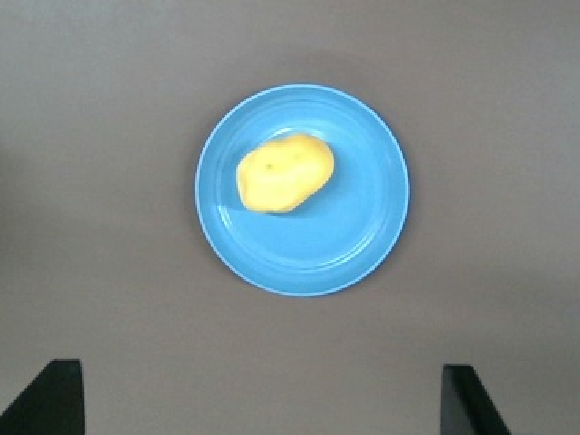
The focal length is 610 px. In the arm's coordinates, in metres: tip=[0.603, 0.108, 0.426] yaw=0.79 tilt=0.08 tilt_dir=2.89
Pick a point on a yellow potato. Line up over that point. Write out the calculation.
Yellow potato: pixel (289, 169)
Spot straight below the gripper: (312, 198)
Error right in the image ≈ -0.018 m
Error up in the image ≈ 0.031 m
Image right, in the arm's axes = (cos(yaw), sin(yaw)) = (cos(0.79), sin(0.79)) = (0.704, 0.710)
Image up, in the arm's axes = (-sin(yaw), cos(yaw)) = (-0.710, 0.704)
Move = error right * image right + error up * image up = -0.018 * (0.704, 0.710) + 0.031 * (-0.710, 0.704) = (-0.035, 0.009) m
Goal = tip + move = (0.603, 0.108) + (-0.035, 0.009) = (0.568, 0.117) m
Distance to move = sqrt((-0.035)^2 + 0.009^2) = 0.036 m
Already lined up (within 0.02 m)? 0.036 >= 0.02, so no
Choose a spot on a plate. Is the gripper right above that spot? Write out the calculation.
Plate: pixel (309, 251)
Spot straight below the gripper: (312, 198)
Error right in the image ≈ -0.002 m
Error up in the image ≈ -0.052 m
Image right, in the arm's axes = (cos(yaw), sin(yaw)) = (cos(0.79), sin(0.79)) = (0.704, 0.710)
Image up, in the arm's axes = (-sin(yaw), cos(yaw)) = (-0.710, 0.704)
Move = error right * image right + error up * image up = -0.002 * (0.704, 0.710) + (-0.052) * (-0.710, 0.704) = (0.036, -0.038) m
Goal = tip + move = (0.603, 0.108) + (0.036, -0.038) = (0.639, 0.070) m
Distance to move = sqrt(0.036^2 + (-0.038)^2) = 0.052 m
Lined up (within 0.02 m)? 0.052 >= 0.02, so no
